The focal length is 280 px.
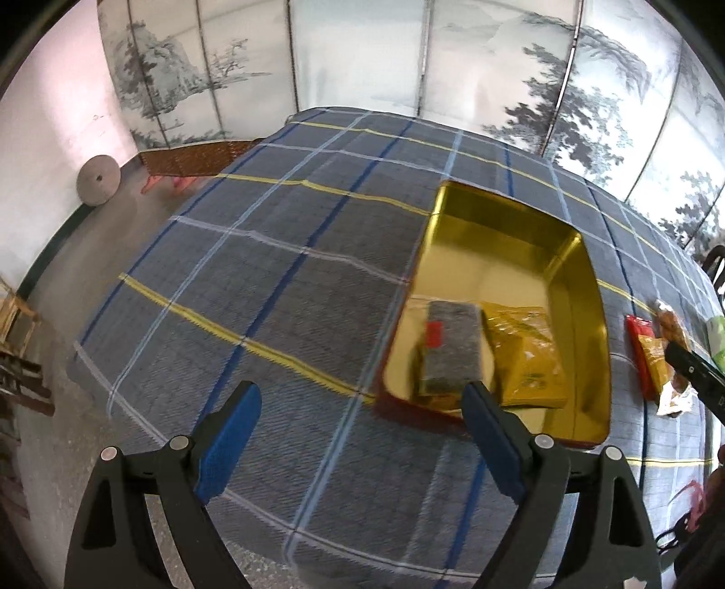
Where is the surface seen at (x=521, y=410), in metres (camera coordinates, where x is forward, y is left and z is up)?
(0.185, -0.127, -0.082)

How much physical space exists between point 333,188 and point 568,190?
43.2 centimetres

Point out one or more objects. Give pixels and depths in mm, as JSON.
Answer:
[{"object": "tin", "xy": [584, 290], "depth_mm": 213}, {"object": "woven checked cloth", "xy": [281, 290], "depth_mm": 243}]

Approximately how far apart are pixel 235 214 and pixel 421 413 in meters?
0.300

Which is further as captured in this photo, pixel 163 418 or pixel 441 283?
pixel 441 283

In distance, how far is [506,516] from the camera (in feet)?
0.452

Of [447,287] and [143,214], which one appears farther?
[143,214]

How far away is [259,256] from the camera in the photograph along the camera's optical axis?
26.6 centimetres

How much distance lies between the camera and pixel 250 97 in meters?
0.920

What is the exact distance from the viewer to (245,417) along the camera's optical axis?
3.58 inches

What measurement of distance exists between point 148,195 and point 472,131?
2116 mm

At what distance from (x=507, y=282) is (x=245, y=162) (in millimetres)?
417

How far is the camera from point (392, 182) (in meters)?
0.343

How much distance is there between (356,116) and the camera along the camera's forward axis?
50.1 centimetres

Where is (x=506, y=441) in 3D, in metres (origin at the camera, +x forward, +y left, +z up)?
(0.069, -0.044, -0.040)

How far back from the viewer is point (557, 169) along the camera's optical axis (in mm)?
432

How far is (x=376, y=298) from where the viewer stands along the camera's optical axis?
238 millimetres

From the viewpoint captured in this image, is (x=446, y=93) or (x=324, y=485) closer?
(x=324, y=485)
